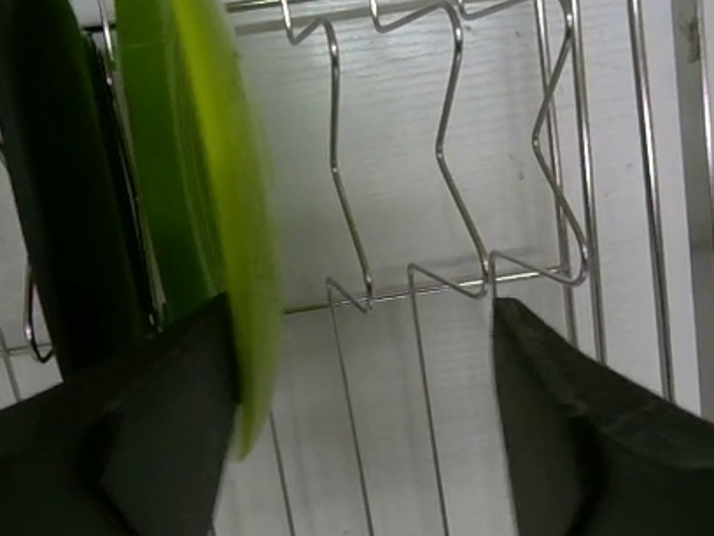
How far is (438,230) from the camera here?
0.894 feet

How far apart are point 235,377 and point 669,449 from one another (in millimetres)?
92

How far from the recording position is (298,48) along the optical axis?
25.7cm

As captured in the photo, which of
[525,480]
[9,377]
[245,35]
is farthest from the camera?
[9,377]

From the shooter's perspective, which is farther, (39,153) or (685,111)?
(685,111)

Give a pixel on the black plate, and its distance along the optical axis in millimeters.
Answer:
(46, 141), 138 millimeters

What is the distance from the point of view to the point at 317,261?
10.85 inches

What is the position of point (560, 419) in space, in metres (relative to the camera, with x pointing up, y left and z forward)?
(-0.018, -0.024, 0.082)

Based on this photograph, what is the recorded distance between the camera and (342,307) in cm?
28.0

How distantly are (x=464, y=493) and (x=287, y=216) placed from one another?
0.462 ft

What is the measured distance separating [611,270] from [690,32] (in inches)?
5.20

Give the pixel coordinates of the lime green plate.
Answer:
[195,141]

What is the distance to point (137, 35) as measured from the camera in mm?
176

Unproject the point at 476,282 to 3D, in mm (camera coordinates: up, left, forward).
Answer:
(-6, -49, 277)

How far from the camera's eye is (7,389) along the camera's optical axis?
0.290 m

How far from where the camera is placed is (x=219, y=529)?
30.3cm

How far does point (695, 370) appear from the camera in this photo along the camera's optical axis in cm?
28.5

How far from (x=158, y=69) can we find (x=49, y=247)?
6.3 cm

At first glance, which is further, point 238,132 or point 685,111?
point 685,111
